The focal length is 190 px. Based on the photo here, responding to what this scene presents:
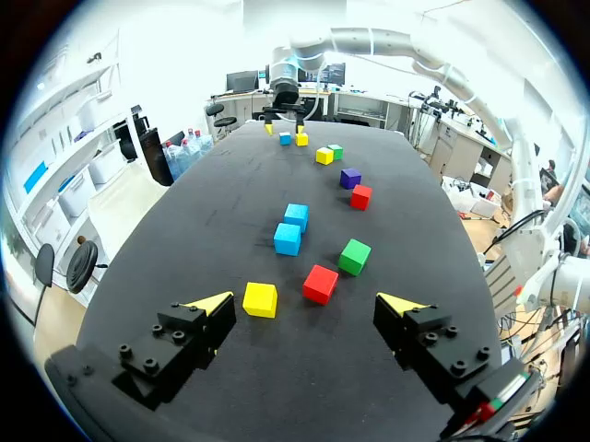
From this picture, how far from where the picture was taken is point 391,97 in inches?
82.67

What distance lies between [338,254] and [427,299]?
14.3cm

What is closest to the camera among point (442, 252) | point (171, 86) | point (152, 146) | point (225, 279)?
point (225, 279)

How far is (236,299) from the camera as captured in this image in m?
0.215

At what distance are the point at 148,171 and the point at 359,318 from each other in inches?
68.83

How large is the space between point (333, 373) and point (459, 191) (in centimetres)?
206.6

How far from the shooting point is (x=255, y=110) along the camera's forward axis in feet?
8.805

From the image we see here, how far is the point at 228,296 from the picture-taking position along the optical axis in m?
0.094

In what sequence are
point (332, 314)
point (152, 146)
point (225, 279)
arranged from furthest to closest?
point (152, 146) → point (225, 279) → point (332, 314)

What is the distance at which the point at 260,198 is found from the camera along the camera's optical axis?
35.7 cm

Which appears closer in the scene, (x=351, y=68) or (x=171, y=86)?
(x=171, y=86)

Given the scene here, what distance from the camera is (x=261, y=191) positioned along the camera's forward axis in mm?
372

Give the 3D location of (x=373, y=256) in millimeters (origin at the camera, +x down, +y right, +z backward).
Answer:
(45, 100, -264)

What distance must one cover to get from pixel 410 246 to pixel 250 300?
0.810 feet

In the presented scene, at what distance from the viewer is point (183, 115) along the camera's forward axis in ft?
6.393

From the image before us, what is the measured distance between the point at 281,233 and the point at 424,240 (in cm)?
23.6

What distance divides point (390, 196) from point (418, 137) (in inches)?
99.76

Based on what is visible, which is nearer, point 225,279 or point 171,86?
point 225,279

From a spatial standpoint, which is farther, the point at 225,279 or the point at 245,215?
the point at 245,215

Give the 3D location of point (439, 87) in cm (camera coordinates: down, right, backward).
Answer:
(-161.2, 157.4, -139.7)

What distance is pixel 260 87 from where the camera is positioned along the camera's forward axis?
8.107ft

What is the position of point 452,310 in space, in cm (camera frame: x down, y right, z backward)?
(11.8, 20.4, -19.0)

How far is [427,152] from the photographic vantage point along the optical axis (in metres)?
2.025
